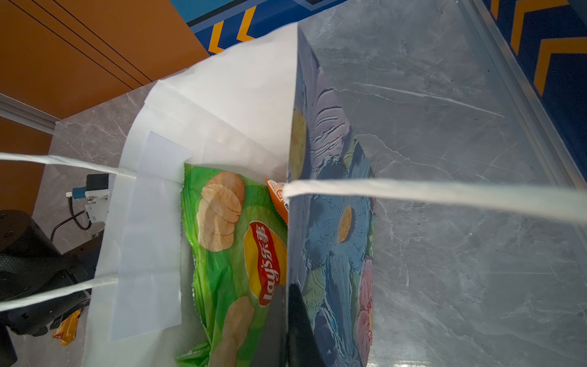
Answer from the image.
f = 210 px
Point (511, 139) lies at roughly 297 millimeters from the camera.
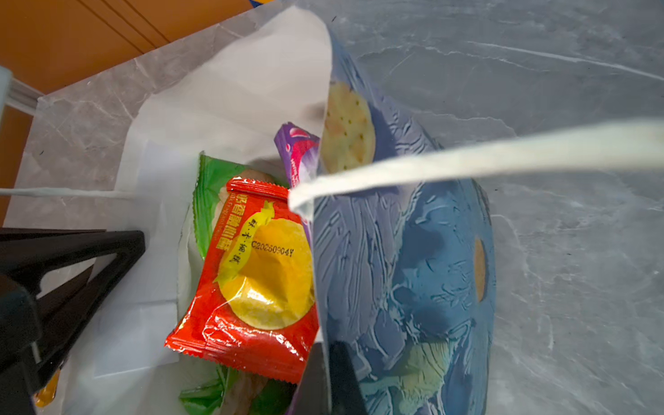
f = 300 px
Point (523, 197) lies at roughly 320 millimeters from the camera.
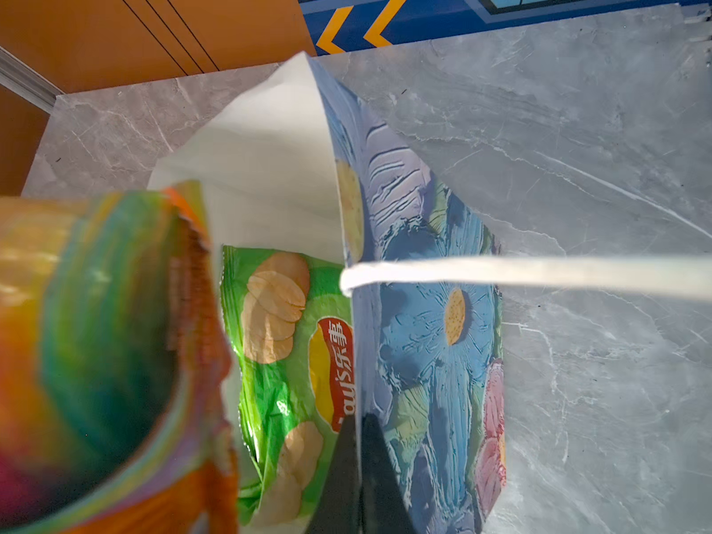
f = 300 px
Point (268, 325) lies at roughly 190 millimeters from the camera.
